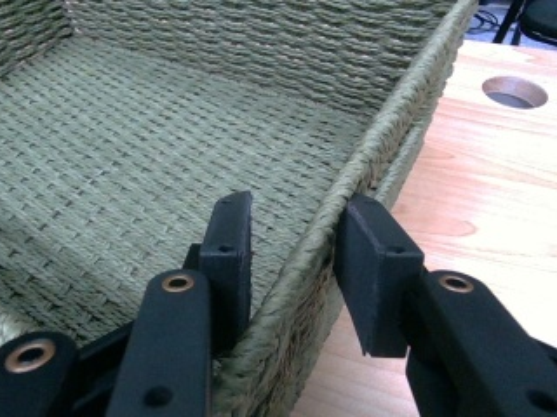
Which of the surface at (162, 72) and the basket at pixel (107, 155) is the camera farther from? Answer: The surface at (162, 72)
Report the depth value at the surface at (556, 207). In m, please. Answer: ~0.247 metres
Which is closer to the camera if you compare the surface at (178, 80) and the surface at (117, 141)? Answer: The surface at (117, 141)
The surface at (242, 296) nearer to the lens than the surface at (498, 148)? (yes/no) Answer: Yes
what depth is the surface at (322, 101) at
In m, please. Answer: ~0.291 metres
